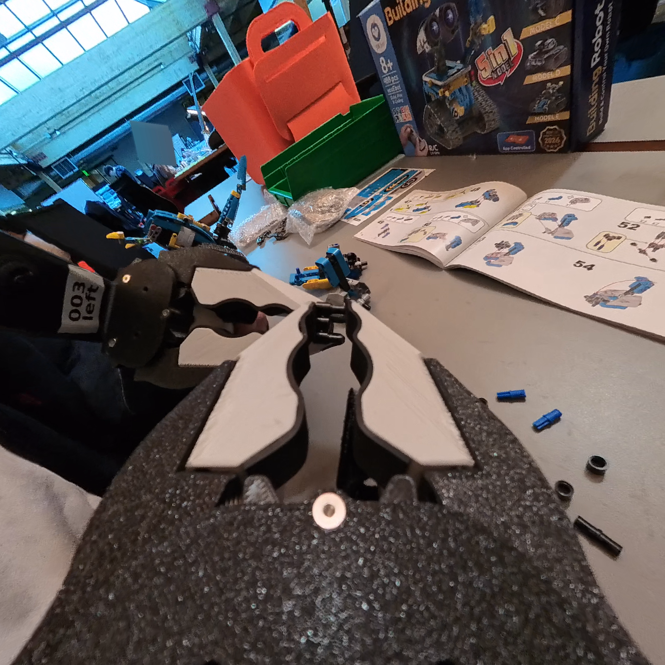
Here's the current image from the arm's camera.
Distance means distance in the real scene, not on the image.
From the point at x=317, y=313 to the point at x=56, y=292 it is 6 inches.
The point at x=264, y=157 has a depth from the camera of 30 inches.
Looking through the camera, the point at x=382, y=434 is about 3 inches away.
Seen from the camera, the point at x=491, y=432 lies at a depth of 3 inches.
